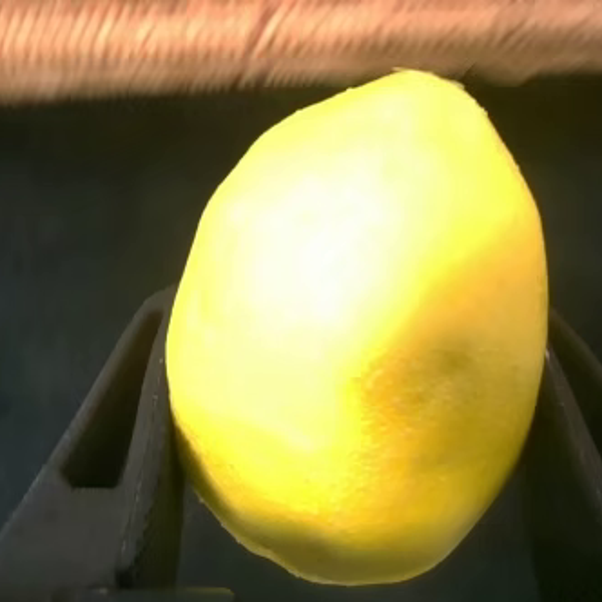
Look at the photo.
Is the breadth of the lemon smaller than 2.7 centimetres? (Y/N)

N

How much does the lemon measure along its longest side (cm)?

8.7

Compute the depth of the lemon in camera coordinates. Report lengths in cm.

8.0

